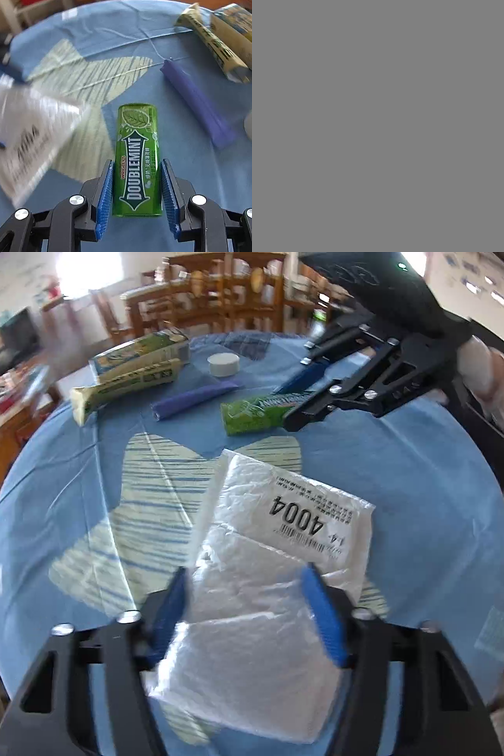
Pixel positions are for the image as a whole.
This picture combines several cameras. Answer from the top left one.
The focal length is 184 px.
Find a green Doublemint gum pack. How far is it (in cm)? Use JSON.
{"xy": [137, 158], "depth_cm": 11.0}
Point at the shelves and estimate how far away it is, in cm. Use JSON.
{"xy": [40, 4], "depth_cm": 78.0}
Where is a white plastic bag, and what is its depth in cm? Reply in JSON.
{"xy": [27, 137], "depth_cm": 14.9}
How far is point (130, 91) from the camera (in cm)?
16.6
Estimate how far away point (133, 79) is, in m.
0.173
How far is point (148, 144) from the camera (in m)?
0.114
